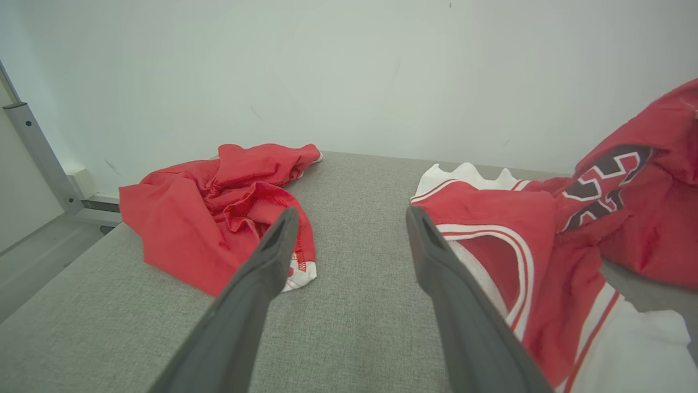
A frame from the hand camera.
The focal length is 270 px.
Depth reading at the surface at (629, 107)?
That's 52.4 cm.

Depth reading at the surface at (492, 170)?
That's 43.3 cm.

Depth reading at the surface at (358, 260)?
That's 24.4 cm.

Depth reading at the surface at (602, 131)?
That's 55.3 cm.

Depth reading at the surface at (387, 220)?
That's 29.1 cm.

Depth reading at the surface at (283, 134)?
That's 63.2 cm.

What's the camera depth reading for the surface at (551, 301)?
About 19.5 cm.

